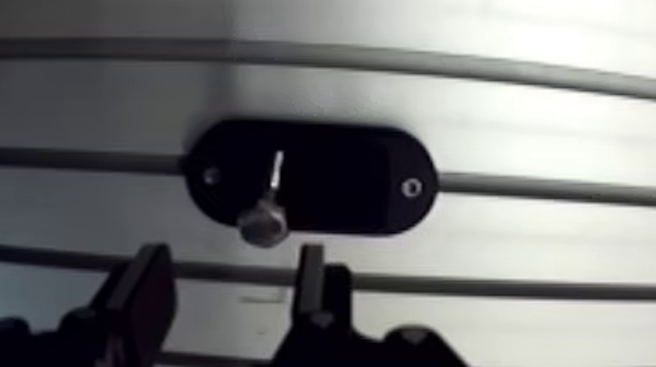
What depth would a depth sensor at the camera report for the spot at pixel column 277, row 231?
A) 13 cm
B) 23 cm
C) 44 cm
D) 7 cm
B)
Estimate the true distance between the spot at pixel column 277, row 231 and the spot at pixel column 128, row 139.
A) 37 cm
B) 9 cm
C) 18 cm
B)
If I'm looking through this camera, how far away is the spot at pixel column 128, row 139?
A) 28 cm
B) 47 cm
A)
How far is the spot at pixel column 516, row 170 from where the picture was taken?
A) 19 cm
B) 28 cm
B)
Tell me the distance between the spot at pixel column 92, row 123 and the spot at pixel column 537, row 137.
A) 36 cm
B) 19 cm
B)
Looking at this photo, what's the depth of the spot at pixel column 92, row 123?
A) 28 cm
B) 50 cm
A)
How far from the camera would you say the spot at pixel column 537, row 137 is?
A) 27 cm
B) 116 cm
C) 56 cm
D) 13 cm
A)
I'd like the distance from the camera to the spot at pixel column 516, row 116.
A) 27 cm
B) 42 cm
A)
